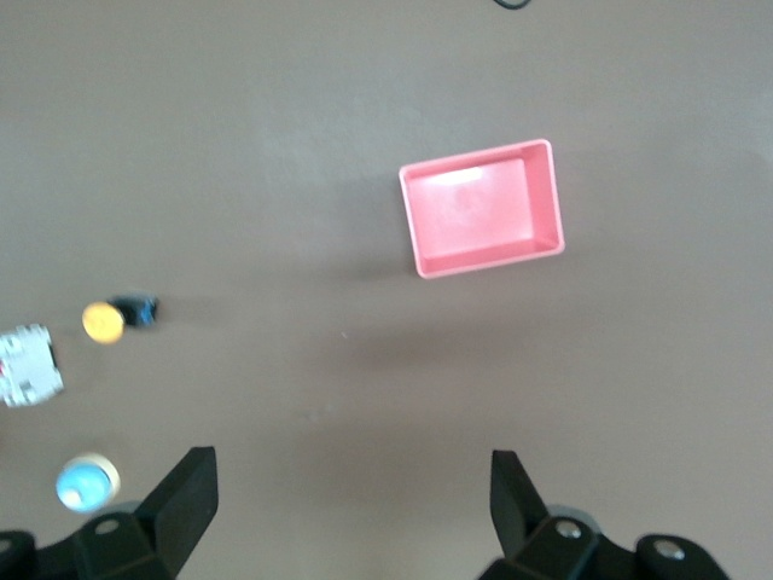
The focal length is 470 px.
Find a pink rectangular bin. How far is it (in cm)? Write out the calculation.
Position in the image: (481, 208)
Endpoints: (409, 223), (555, 195)
Span in pixels = √((555 − 409)² + (223 − 195)²) = 149 px
Real span ≈ 15.5 cm
Distance = focal length × real span / span in pixels = 470 × 15.5 / 149 = 48.9 cm
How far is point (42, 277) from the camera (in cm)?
54.0
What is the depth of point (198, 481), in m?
0.135
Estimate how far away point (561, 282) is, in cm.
53.2
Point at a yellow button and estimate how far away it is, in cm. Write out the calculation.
Position in the image: (103, 319)
Endpoints: (82, 323), (123, 323)
Span in pixels = 123 − 82 = 41 px
Real span ≈ 4.1 cm
Distance = focal length × real span / span in pixels = 470 × 4.1 / 41 = 47.0 cm
